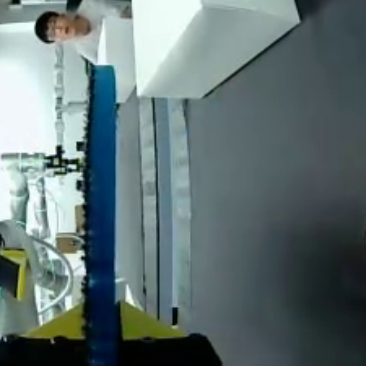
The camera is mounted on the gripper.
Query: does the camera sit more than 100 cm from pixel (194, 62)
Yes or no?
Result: No
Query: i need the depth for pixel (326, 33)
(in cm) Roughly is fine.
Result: 35 cm
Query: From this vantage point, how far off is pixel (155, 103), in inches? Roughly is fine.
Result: 47 in
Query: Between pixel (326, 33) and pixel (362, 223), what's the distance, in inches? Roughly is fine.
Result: 8 in
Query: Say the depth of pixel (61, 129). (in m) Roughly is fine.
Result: 3.77 m
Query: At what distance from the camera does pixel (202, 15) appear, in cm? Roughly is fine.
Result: 36 cm
